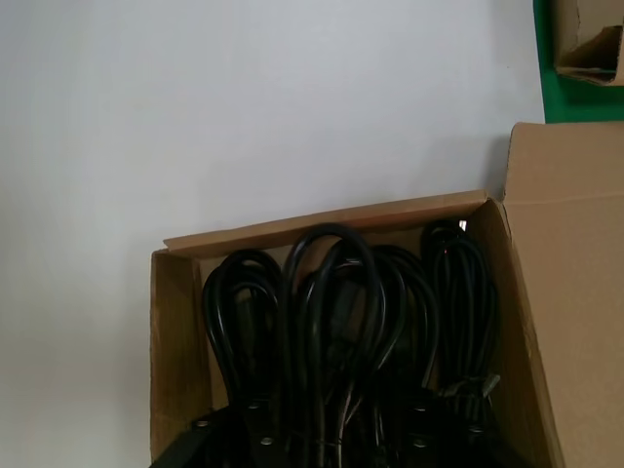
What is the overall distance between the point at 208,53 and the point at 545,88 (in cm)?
24.4

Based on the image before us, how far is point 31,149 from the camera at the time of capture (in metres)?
0.273

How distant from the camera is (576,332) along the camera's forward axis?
0.720 feet

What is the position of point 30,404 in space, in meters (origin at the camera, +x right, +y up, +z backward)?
(-0.187, -0.111, -0.249)

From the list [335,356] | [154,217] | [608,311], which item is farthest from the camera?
[154,217]

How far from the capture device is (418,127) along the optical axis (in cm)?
26.3

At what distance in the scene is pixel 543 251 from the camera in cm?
22.5

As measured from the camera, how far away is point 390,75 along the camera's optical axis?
26.8 centimetres

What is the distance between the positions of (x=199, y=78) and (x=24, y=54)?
0.134 m

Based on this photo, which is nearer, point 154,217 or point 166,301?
point 166,301

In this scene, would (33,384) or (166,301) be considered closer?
(166,301)

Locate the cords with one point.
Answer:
[332,293]

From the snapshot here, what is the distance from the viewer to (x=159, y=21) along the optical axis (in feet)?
0.919

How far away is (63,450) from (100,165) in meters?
0.192

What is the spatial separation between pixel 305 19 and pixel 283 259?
175mm

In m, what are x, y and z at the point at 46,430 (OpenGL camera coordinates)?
(-0.175, -0.127, -0.247)

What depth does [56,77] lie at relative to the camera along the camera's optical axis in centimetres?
27.9

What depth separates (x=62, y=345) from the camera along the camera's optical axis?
254mm
